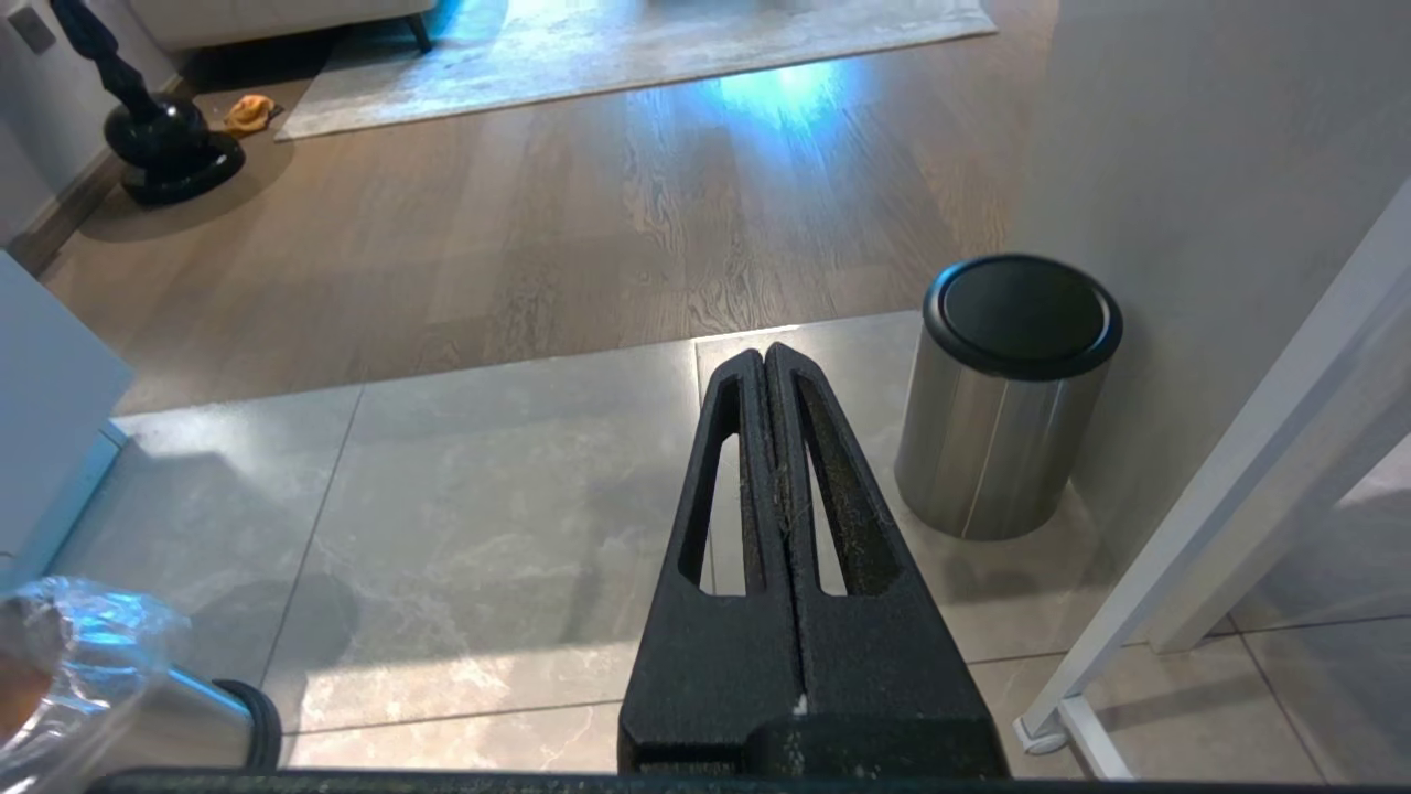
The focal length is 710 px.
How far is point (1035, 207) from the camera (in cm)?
92.9
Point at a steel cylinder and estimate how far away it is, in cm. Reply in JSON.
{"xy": [1004, 398], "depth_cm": 72.0}
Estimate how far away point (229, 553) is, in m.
1.02
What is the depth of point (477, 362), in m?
1.23
